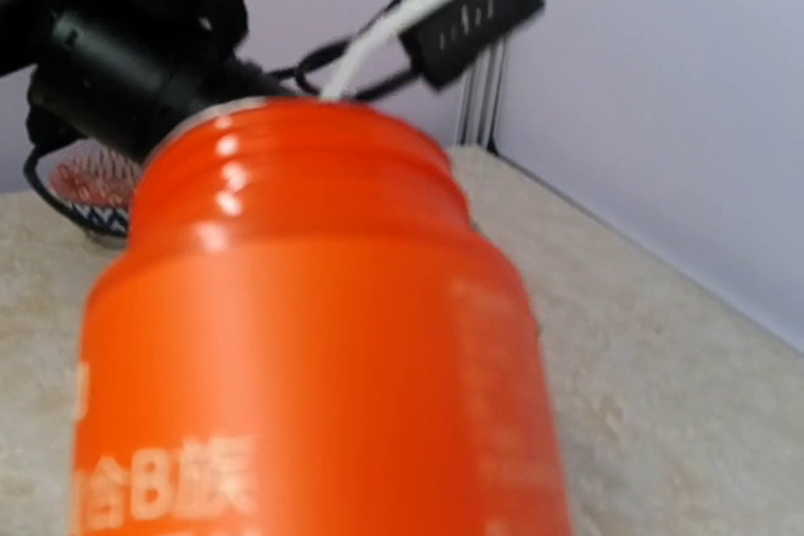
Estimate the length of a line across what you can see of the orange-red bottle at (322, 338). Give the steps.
Real span ≈ 4.3 cm
Opposite edges: (84, 338), (535, 338)
Span in the image = 535 - 84 = 451 px
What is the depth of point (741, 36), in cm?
59.4
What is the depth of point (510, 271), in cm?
7.3
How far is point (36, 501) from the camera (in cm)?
36.2
